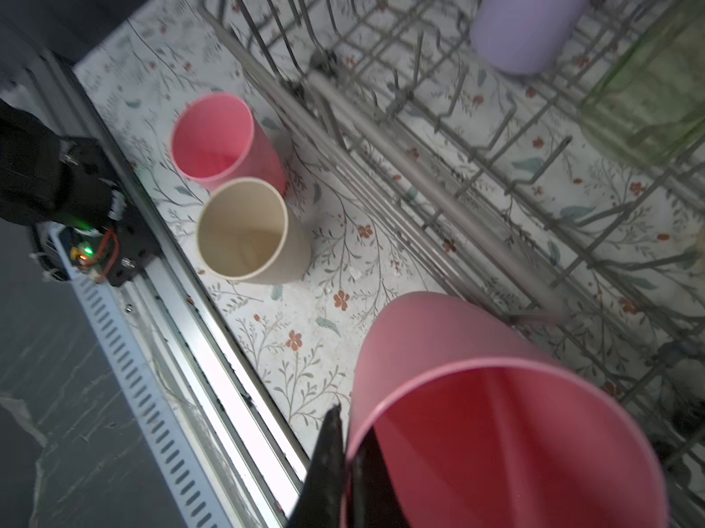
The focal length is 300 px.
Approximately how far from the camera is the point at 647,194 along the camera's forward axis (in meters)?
0.266

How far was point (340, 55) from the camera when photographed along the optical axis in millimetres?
365

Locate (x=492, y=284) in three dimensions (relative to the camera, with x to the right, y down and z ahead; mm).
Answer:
(136, 19, 287)

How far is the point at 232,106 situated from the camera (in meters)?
0.268

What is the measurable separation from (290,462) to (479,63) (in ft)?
1.465

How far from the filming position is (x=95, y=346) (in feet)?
1.146

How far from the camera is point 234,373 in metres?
0.325

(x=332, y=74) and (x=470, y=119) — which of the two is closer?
(x=470, y=119)

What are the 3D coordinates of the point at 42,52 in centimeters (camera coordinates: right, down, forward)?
(-49.9, -31.8, 46.8)

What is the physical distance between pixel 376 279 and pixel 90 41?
625 millimetres

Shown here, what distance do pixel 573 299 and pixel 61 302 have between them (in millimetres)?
576

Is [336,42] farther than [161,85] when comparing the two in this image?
No

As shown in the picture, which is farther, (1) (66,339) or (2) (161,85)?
(2) (161,85)

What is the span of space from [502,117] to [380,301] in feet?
0.742

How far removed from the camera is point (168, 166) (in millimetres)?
381

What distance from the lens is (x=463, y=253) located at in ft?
0.978

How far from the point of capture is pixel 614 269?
0.273m
